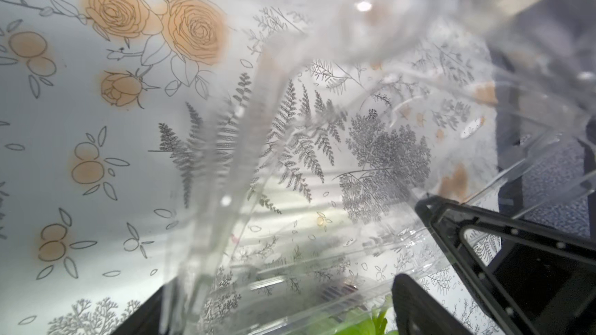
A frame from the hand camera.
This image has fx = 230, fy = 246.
* **hand move to the leaf @ 66,8 (inches):** left: 4.3, then up: 3.8, then forward: 2.9
